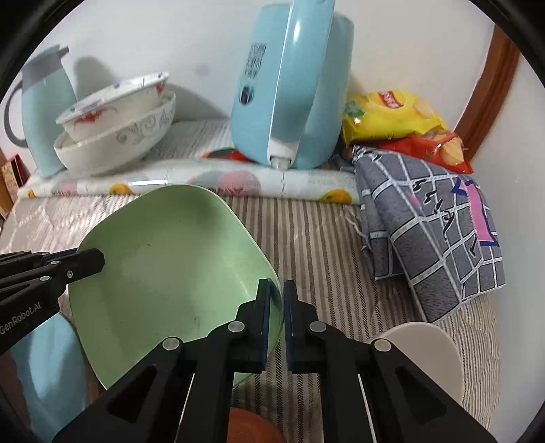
The cream bowl @ x=425, y=351 sits 4.2 inches from the camera.
In the real scene, the spot at pixel x=361, y=187 and the cream bowl @ x=425, y=351 are separated by 6.5 inches, point to point.
Seen from the camera, the spot at pixel x=171, y=134 lies further off than the spot at pixel x=221, y=314 by about 5.6 inches.
